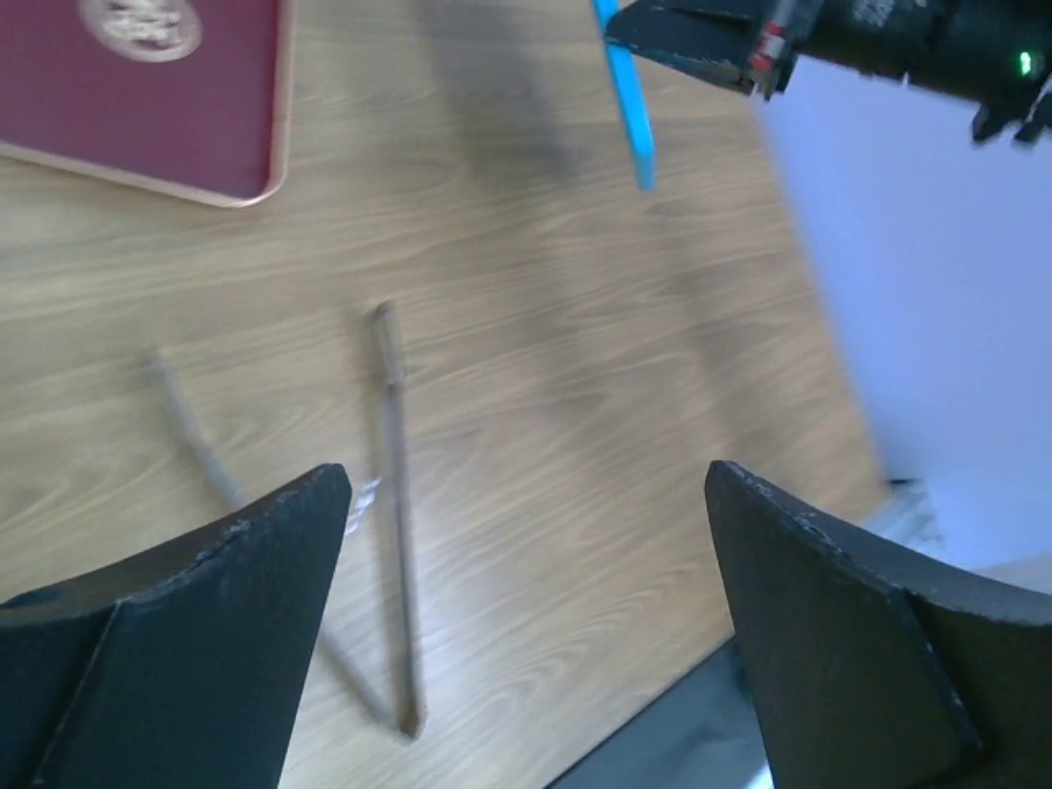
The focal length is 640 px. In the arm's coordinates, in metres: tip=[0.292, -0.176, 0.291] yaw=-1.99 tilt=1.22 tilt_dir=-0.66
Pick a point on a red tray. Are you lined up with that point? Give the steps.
Red tray: pixel (155, 94)
Spot straight below the gripper: (262, 526)
Error right in the image ≈ -0.089 m
Error up in the image ≈ 0.256 m
Image right, in the arm's axes = (cos(yaw), sin(yaw)) = (cos(-1.99), sin(-1.99)) = (-0.407, -0.913)
Image up, in the arm's axes = (-sin(yaw), cos(yaw)) = (0.913, -0.407)
Move = error right * image right + error up * image up = -0.089 * (-0.407, -0.913) + 0.256 * (0.913, -0.407) = (0.270, -0.023) m
New position = tip + move = (0.292, -0.176) + (0.270, -0.023) = (0.562, -0.199) m
Length of the move = sqrt(0.270^2 + (-0.023)^2) = 0.271 m
Lined up (within 0.02 m)? 0.271 >= 0.02, so no
